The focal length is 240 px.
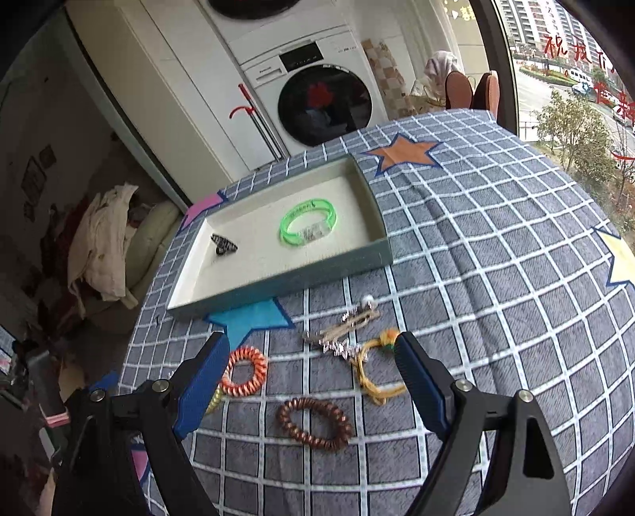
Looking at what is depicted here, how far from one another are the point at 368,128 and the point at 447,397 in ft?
1.76

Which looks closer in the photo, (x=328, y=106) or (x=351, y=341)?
(x=351, y=341)

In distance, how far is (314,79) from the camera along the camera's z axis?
949 mm

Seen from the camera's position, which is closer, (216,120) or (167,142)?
(167,142)

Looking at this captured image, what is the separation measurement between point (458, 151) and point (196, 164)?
1081 millimetres

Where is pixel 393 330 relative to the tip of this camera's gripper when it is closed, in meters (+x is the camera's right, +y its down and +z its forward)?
(0.065, 0.011, 0.056)

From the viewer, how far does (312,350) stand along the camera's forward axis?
0.21 m

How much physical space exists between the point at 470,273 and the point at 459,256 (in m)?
0.02

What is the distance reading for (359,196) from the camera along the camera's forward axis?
316 mm

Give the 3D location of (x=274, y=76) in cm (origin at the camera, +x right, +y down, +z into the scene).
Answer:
(-18.1, -97.2, 92.2)

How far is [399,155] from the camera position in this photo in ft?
1.15

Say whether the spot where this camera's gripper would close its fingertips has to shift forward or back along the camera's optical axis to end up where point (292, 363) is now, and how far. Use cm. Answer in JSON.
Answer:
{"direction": "forward", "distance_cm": 7.8}

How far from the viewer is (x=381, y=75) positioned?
96.2cm

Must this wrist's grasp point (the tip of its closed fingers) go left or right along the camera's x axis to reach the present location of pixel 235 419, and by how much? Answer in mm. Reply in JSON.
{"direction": "left", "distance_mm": 72}

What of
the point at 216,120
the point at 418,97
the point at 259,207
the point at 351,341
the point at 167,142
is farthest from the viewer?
the point at 216,120

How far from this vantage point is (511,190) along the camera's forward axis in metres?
0.21

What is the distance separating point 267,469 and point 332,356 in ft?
0.38

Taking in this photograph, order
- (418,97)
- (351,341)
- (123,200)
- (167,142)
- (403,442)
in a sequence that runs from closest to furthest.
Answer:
1. (403,442)
2. (351,341)
3. (418,97)
4. (167,142)
5. (123,200)

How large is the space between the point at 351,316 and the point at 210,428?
0.586ft

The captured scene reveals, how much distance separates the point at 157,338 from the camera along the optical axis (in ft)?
1.05

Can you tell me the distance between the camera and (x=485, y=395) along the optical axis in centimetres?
6.0

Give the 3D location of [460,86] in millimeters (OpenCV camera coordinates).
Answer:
(503, -621, 527)

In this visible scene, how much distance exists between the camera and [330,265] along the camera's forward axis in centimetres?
22.7

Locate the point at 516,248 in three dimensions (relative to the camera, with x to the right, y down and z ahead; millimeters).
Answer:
(201, -22, 175)

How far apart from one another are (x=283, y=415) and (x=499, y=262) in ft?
0.77

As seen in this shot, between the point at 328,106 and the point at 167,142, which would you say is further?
the point at 328,106

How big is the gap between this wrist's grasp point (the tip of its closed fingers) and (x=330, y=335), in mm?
76
